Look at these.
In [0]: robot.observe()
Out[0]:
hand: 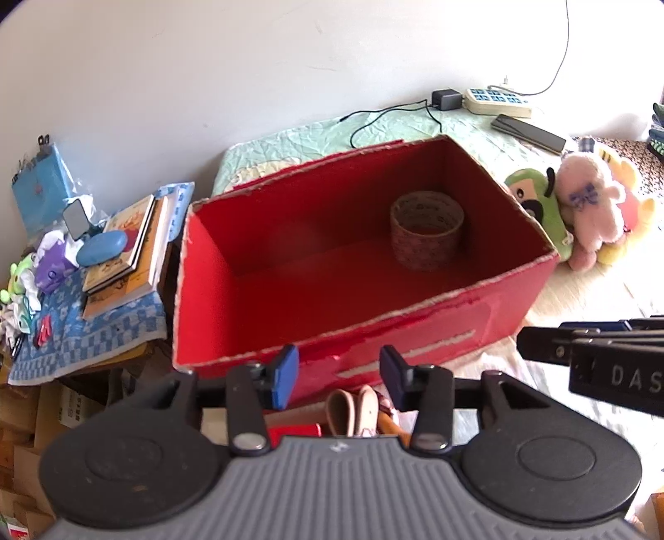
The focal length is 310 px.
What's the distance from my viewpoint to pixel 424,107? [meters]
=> 0.560
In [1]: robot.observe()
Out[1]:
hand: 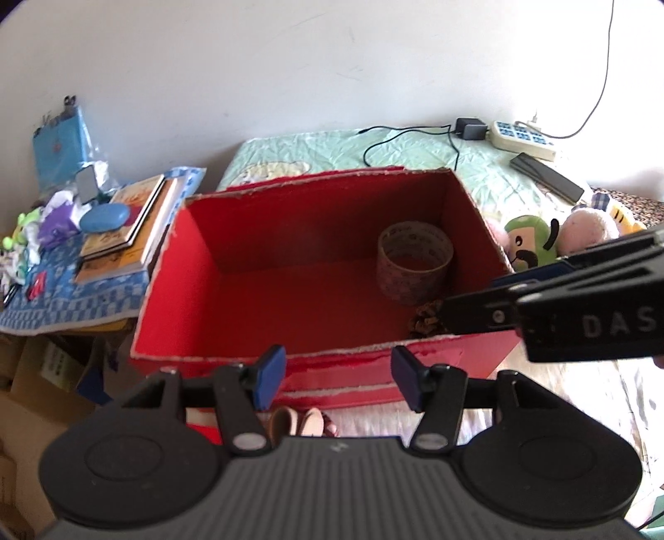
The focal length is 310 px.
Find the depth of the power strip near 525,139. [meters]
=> 0.489
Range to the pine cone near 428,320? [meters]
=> 0.292
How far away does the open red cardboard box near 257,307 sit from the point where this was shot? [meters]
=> 0.355
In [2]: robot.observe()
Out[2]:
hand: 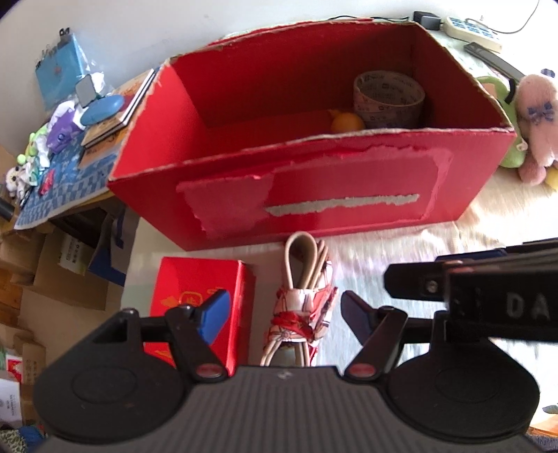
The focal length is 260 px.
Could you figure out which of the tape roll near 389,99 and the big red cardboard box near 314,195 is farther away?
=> tape roll
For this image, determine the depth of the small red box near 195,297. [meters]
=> 0.199
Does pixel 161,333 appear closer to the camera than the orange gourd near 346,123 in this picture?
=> Yes
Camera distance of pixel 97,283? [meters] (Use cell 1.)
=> 0.413
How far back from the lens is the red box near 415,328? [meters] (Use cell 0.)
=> 0.194
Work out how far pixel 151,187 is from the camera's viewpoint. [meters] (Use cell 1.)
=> 0.520
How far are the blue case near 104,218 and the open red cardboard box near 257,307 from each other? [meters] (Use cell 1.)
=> 0.380
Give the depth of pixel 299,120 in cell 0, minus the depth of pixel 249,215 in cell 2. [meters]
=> 0.423
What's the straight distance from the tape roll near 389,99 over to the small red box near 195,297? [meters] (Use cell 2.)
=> 0.316
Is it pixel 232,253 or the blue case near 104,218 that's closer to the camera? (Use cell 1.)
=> pixel 232,253
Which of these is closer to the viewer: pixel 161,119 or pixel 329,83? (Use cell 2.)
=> pixel 161,119
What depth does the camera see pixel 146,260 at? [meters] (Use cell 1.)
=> 0.425
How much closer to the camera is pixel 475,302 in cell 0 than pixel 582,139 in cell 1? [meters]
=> 0.291
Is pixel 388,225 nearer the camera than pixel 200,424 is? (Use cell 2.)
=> No
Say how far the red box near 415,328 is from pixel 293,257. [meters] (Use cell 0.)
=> 0.217
